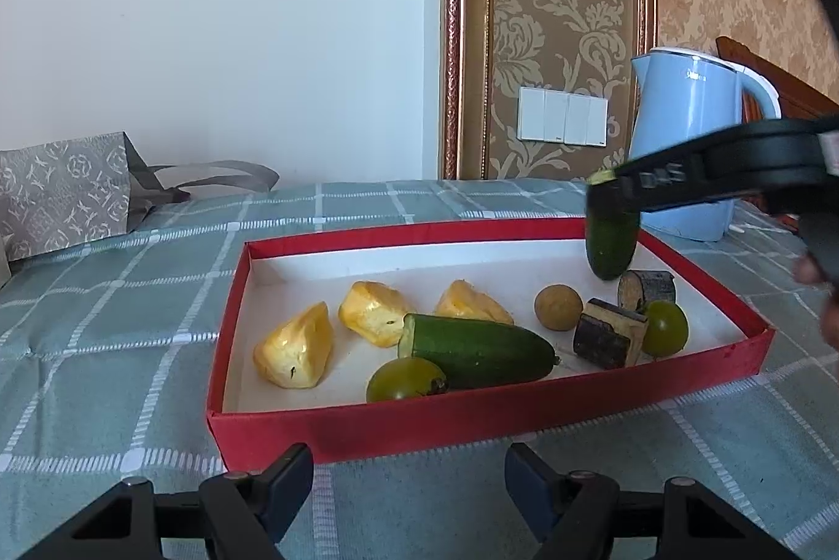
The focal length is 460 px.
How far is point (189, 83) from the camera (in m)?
0.615
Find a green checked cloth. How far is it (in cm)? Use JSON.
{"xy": [75, 383], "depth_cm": 22.5}
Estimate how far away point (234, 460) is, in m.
0.177
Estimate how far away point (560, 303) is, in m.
0.269
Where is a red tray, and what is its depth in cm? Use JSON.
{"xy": [389, 427], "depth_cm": 18.0}
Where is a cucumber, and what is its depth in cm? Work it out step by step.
Position in the image: (475, 352)
Edges: (398, 348), (557, 362)
Span in the image = sqrt((557 - 398)**2 + (362 - 348)**2) = 160 px
Real span ~ 7.8 cm
Depth = focal length * real span / span in the image = 460 * 7.8 / 160 = 22.4 cm
